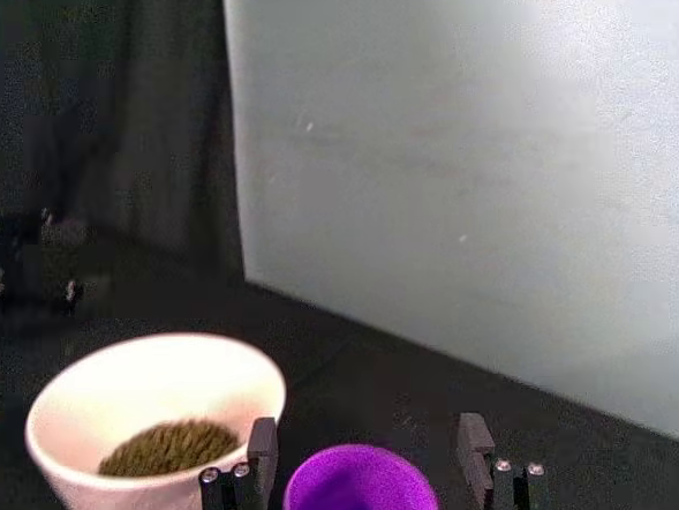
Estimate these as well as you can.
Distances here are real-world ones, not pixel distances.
How far is the spot at pixel (551, 422) to the spot at pixel (307, 166)? Round it. Answer in a sentence.
Answer:
Taking depth into account, the spot at pixel (551, 422) and the spot at pixel (307, 166) are 0.64 m apart.
0.3 m — is the spot at pixel (602, 407) closer than that to the camera?
Answer:
nope
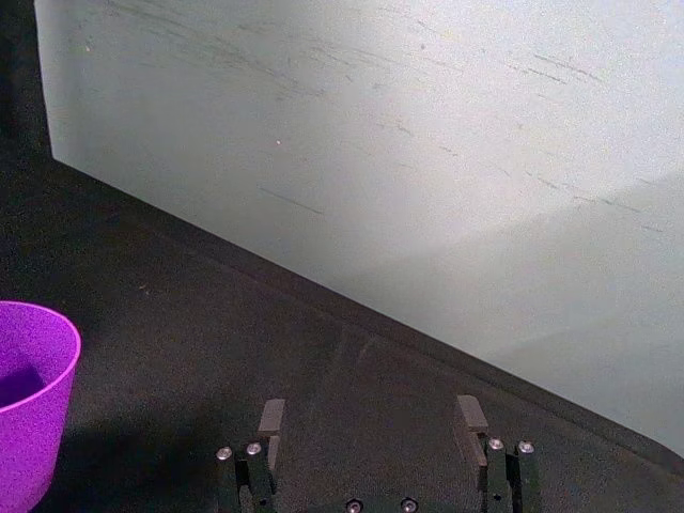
How far is the spot at pixel (169, 478) to the spot at pixel (394, 436)? Round it. Answer in a sentence.
Answer:
Taking depth into account, the spot at pixel (169, 478) and the spot at pixel (394, 436) are 0.15 m apart.
0.2 m — is the spot at pixel (27, 298) closer than that to the camera?
Answer:
nope
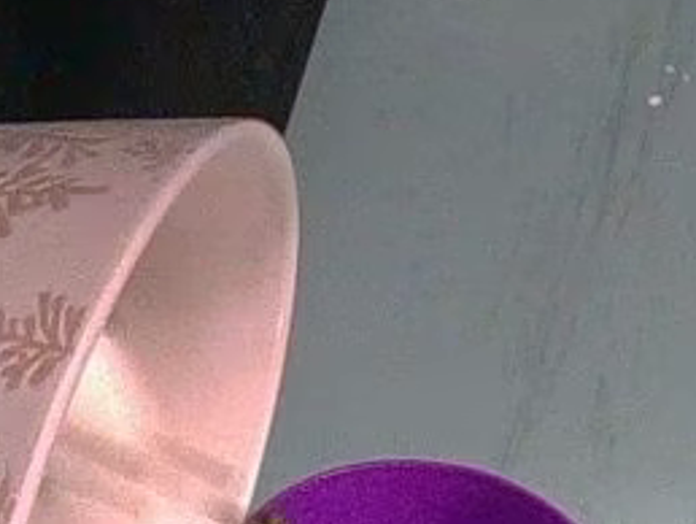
How far is the spot at pixel (495, 193) to the spot at pixel (68, 341)? Round it. Answer in a sentence.
Answer:
Taking depth into account, the spot at pixel (495, 193) and the spot at pixel (68, 341) are 0.68 m apart.
0.4 m — is the spot at pixel (76, 460) closer than that to the camera?
Answer:
yep
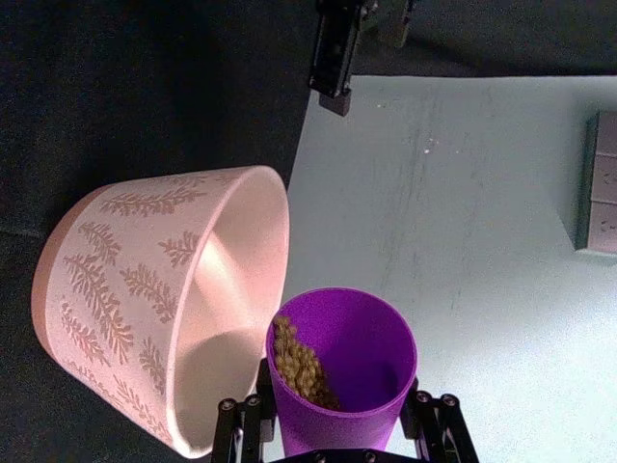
How far is the spot at pixel (61, 58) to the spot at pixel (236, 226)? Round it. Answer in a sentence.
Answer:
Taking depth into account, the spot at pixel (61, 58) and the spot at pixel (236, 226) are 0.12 m apart.
0.4 m — is the spot at pixel (508, 291) closer than that to the camera?
Answer:
nope
